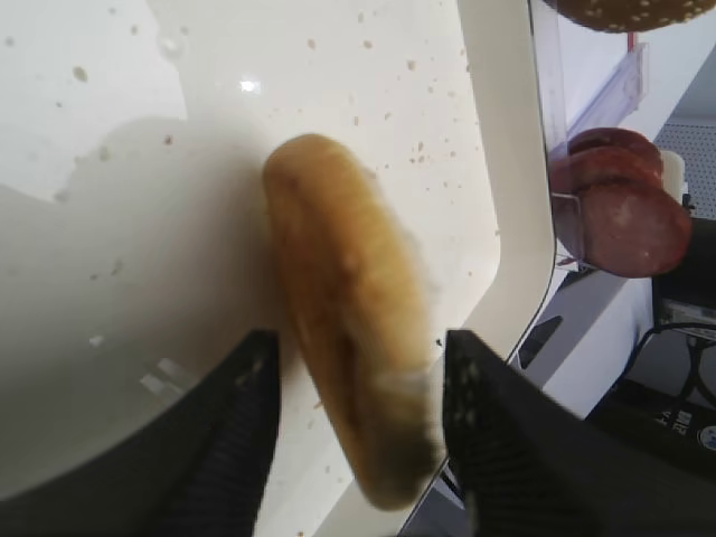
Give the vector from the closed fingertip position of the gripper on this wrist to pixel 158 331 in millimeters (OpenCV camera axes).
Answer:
(-51, -6, 17)

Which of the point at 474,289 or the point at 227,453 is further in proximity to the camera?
the point at 474,289

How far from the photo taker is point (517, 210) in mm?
259

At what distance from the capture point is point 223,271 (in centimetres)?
14.9

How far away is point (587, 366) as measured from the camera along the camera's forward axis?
46.1 centimetres

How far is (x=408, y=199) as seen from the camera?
0.21m

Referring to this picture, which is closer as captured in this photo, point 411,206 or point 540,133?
point 411,206

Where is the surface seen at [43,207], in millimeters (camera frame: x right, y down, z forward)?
(-64, -7, 112)

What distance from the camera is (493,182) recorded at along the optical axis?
253mm

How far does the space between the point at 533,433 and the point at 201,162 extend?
0.10 metres

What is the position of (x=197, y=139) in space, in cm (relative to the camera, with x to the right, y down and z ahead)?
(-4.0, -2.5, 13.5)

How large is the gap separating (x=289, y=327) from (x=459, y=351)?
7.9 centimetres

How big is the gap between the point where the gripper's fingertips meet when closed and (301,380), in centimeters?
6.7

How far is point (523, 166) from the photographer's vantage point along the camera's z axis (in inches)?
9.53

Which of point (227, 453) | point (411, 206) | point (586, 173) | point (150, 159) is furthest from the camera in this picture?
point (586, 173)

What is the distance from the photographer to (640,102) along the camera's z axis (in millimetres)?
391

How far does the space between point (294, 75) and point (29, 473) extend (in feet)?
0.38

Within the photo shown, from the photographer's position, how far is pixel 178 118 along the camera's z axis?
0.427ft

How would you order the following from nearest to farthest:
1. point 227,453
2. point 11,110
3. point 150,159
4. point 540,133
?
point 227,453 < point 11,110 < point 150,159 < point 540,133

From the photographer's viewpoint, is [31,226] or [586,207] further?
[586,207]

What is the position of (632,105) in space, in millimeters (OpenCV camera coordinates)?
(184, -92, 373)

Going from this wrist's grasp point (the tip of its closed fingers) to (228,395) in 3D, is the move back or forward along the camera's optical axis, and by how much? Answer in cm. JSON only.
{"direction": "back", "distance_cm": 3.4}

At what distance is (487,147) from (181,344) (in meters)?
0.16

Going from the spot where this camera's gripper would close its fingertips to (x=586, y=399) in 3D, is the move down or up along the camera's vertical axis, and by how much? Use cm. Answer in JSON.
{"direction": "down", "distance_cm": 11.4}

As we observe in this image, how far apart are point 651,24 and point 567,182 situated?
0.254 feet

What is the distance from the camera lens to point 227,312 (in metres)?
0.15

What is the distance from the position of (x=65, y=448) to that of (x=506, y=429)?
0.335 ft
